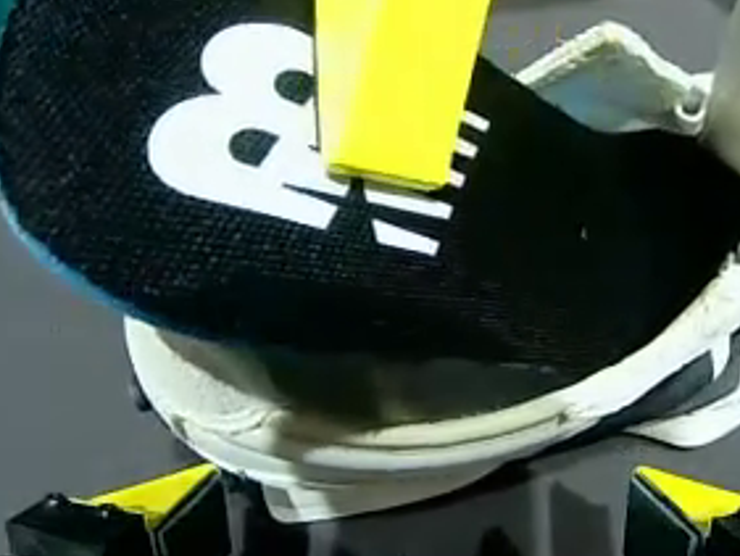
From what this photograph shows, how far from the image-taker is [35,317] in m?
0.211

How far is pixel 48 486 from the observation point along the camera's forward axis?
0.596 ft

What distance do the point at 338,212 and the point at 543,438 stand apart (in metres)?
0.071

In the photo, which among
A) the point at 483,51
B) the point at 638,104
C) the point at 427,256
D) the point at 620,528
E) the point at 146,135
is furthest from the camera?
the point at 483,51

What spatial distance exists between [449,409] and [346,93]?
70mm

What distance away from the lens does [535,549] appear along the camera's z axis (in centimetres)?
17.2

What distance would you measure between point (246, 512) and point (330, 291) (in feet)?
0.474

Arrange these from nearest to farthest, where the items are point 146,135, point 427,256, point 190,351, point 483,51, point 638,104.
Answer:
point 146,135
point 427,256
point 190,351
point 638,104
point 483,51

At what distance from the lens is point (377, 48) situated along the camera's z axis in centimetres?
6.7

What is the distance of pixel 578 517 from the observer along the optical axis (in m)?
0.176

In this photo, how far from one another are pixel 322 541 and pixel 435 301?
135mm

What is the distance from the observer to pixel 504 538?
174 millimetres

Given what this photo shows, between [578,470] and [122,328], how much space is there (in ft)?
0.605

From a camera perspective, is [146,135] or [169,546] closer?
[146,135]

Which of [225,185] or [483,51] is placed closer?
[225,185]

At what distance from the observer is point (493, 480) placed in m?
0.183

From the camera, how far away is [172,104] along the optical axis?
5.8cm

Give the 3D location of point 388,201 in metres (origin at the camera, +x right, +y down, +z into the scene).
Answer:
(0.002, -0.010, 0.075)

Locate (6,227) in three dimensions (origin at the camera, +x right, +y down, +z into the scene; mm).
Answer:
(-180, -24, 231)

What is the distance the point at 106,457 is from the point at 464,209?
174 millimetres

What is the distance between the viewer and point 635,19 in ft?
0.949

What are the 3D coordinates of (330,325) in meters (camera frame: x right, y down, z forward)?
(-0.005, 0.006, 0.066)

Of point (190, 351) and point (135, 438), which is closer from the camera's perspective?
point (190, 351)
